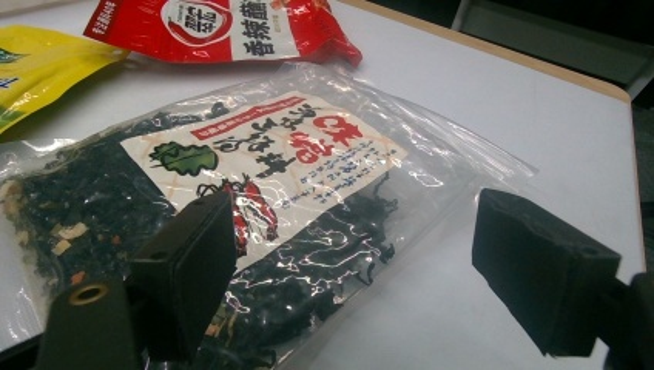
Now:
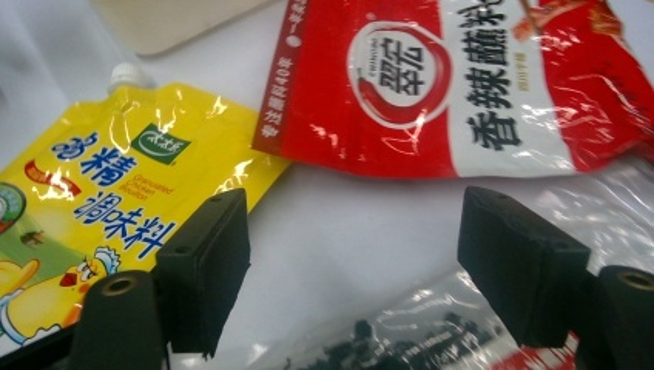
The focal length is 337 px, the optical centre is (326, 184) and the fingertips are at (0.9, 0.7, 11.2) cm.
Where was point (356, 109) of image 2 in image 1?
[167, 34]
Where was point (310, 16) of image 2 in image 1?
out of view
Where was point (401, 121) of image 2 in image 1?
[199, 43]
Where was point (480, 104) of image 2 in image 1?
[251, 36]
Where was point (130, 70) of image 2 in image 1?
out of view
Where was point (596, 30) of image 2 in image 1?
[316, 6]
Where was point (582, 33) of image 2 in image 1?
[309, 7]
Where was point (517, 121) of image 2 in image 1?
[274, 45]
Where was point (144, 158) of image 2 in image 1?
out of view
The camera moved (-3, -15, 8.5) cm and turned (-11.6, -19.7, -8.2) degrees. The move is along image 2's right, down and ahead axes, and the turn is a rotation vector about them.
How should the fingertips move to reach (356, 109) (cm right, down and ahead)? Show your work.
Same point in image 1: (167, 34)
Lens distortion: small
Without the rotation = (167, 34) rotated by (11.6, 19.7, 8.2) degrees = (310, -53)
Shift in y = -53 - 109 = -162 px
Pixels from centre = -53 - 184 = -237 px
Depth = (focal length * move down - pixels from centre * move ahead) / shift = (337 * (-15) - (-237) * 8.5) / (-162) = (-5055 - (-2014.5)) / (-162) = -3040.5 / (-162) = 18.8 cm
Right of the camera = (x - centre x) * depth / focal length = (356 - 326) * 18.8 / 337 = 1.7 cm
Down from the camera = (y - centre y) * depth / focal length = (109 - 184) * 18.8 / 337 = -4.2 cm
Offset = (right, down, depth) - fingertips = (1.7, -4.2, 18.8) - (0.9, 0.7, 11.2) = (0.8, -4.9, 7.6) cm
Would the fingertips close on that exact spot? no
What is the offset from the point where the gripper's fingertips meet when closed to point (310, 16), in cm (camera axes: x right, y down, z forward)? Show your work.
Same point in image 1: out of view, so can't triangulate
Depth ~ 21.0 cm
Right of the camera = (x - centre x) * depth / focal length = (310 - 326) * 21.0 / 337 = -1.0 cm
Down from the camera = (y - centre y) * depth / focal length = (16 - 184) * 21.0 / 337 = -10.5 cm
Offset = (right, down, depth) - fingertips = (-1.0, -10.5, 21.0) - (0.9, 0.7, 11.2) = (-1.9, -11.2, 9.8) cm
Would the fingertips close on that exact spot? no
